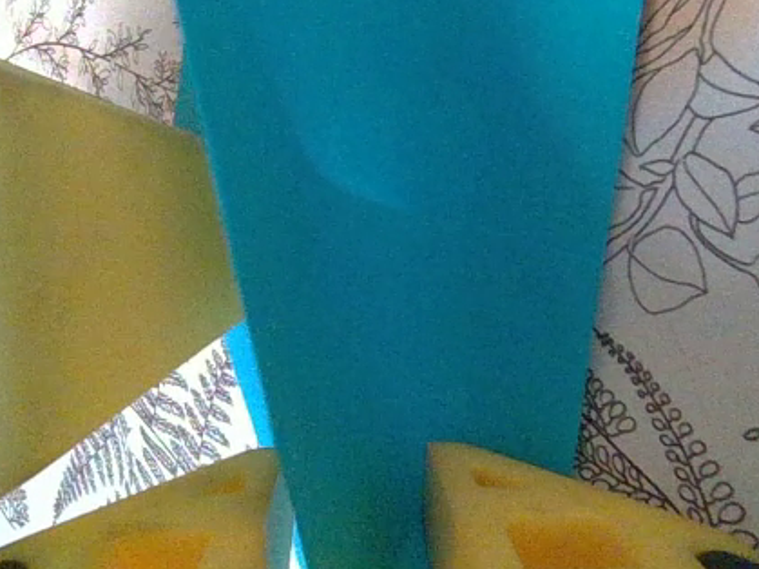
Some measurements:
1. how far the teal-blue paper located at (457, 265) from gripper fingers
approximately 0.033 metres
